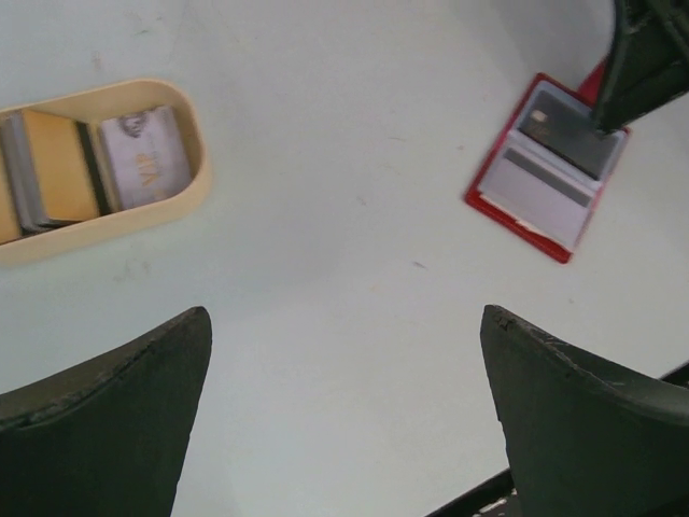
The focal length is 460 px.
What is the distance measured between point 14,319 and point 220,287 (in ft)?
0.48

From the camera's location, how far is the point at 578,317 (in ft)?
1.25

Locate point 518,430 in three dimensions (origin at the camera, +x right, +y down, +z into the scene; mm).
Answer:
(44, 44, 116)

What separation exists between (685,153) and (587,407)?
0.47 m

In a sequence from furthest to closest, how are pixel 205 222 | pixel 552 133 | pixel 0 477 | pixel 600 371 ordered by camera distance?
pixel 552 133, pixel 205 222, pixel 600 371, pixel 0 477

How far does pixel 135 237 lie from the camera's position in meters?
0.35

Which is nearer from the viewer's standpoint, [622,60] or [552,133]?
[622,60]

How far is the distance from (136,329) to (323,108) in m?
0.23

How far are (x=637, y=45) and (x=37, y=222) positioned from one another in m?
0.44

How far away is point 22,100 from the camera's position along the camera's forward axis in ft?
1.22

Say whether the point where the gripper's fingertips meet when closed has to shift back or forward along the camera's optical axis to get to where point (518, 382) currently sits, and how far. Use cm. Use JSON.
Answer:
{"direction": "back", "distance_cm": 3.4}

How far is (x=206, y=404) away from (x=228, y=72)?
0.27 m

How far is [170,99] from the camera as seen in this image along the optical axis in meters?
0.36

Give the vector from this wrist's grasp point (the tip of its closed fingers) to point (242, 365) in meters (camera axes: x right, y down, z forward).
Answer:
(-0.075, 0.061, 0.192)

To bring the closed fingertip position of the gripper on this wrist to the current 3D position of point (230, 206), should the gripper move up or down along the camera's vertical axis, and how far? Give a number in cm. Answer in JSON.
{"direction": "up", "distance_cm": 6.0}

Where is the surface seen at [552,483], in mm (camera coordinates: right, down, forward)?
(44, 48, 97)

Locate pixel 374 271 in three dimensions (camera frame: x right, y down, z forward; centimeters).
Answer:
(2.4, 1.1, 37.0)

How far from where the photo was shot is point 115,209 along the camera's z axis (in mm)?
341

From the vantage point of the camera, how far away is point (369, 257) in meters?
0.37

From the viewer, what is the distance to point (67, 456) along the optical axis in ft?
0.24

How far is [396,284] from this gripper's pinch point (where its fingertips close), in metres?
0.23

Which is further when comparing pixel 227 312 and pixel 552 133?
pixel 552 133

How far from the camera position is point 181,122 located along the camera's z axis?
1.181ft

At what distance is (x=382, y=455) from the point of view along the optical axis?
33.8 cm

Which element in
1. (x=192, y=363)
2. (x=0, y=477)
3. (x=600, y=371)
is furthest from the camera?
(x=192, y=363)

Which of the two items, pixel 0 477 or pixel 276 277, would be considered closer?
pixel 0 477

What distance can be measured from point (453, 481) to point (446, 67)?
1.157ft
